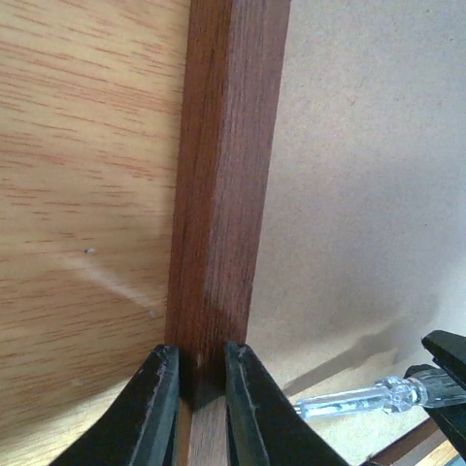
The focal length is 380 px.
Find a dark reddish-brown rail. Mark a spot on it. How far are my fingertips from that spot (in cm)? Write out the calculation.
Where the fingertips would meet: pixel (202, 364), depth ~ 9.5 cm
Dark reddish-brown rail: pixel (227, 175), depth ~ 8.3 cm
Ahead = object depth - fingertip depth = 8.3 - 9.5 = -1.2 cm
Right of the fingertips ~ 0.5 cm
Down from the fingertips ~ -4.6 cm
Straight-line distance = sqrt(ahead**2 + right**2 + down**2) = sqrt((-1.2)**2 + 0.5**2 + (-4.6)**2) = 4.8 cm
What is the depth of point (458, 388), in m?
0.14
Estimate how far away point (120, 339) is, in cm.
9.4
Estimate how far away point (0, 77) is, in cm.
6.6
